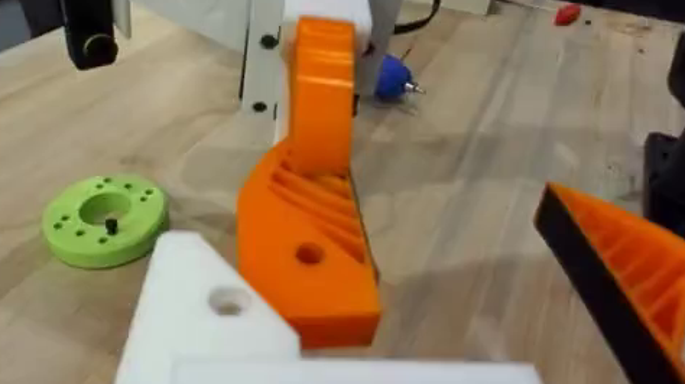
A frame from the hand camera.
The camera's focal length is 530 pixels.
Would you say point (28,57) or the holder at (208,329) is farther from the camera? point (28,57)
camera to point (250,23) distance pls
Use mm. 251 mm
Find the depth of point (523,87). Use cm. 64.0 cm
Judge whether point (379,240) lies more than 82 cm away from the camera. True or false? false
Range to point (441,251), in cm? 41.2 cm
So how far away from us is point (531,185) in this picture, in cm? 48.9 cm
